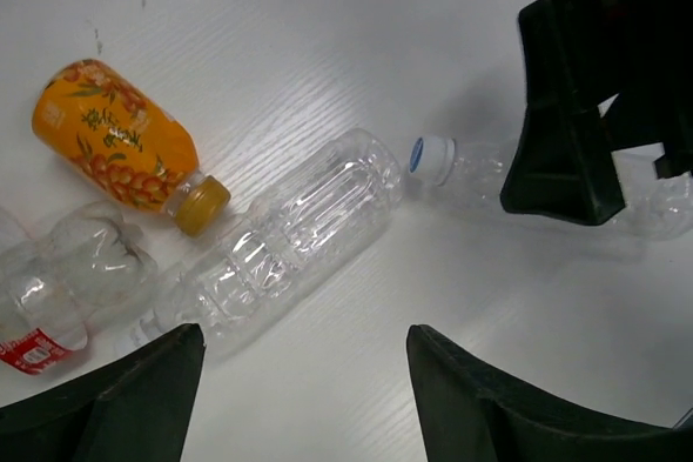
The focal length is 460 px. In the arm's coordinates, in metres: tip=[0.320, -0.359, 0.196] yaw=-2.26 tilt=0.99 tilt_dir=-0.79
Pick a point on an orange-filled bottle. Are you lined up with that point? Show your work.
Orange-filled bottle: pixel (91, 116)
Spot straight below the gripper: (275, 328)
Gap right in the picture ~ -0.107 m
Gap up in the picture ~ 0.120 m
Picture right, in the arm's axes = (cos(yaw), sin(yaw)) = (cos(-2.26), sin(-2.26)) = (-0.636, -0.772)
Picture up, in the arm's axes = (-sin(yaw), cos(yaw)) = (0.772, -0.636)
Move = gap right * picture right + gap up * picture up = -0.107 * (-0.636, -0.772) + 0.120 * (0.772, -0.636) = (0.161, 0.006) m
Goal = tip + move = (0.320, -0.359) + (0.161, 0.006) = (0.481, -0.353) m
Distance to move = sqrt(0.161**2 + 0.006**2) = 0.161 m
Lined up (within 0.02 m)? 0.161 >= 0.02, so no
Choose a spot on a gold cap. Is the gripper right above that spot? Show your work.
Gold cap: pixel (208, 199)
Spot straight below the gripper: (275, 328)
Gap right in the picture ~ -0.044 m
Gap up in the picture ~ 0.082 m
Picture right, in the arm's axes = (cos(yaw), sin(yaw)) = (cos(-2.26), sin(-2.26)) = (-0.636, -0.772)
Picture up, in the arm's axes = (-sin(yaw), cos(yaw)) = (0.772, -0.636)
Move = gap right * picture right + gap up * picture up = -0.044 * (-0.636, -0.772) + 0.082 * (0.772, -0.636) = (0.091, -0.018) m
Goal = tip + move = (0.320, -0.359) + (0.091, -0.018) = (0.411, -0.377) m
Distance to move = sqrt(0.091**2 + (-0.018)**2) = 0.093 m
Lined up (within 0.02 m)? 0.093 >= 0.02, so no
